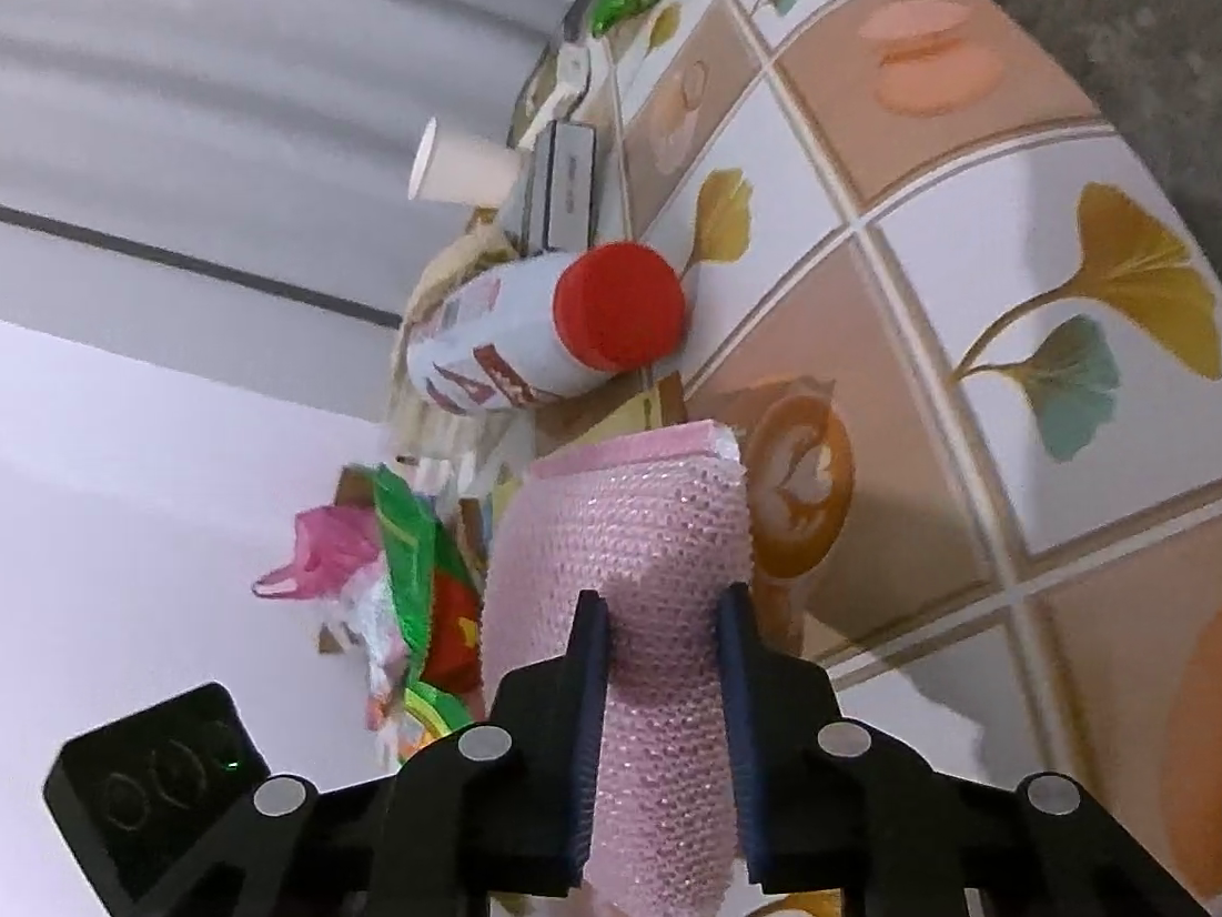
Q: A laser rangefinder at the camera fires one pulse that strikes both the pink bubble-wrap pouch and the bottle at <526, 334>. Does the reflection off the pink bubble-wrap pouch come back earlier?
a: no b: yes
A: b: yes
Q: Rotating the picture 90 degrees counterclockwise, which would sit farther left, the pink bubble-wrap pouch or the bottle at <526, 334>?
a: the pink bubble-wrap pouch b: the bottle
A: b: the bottle
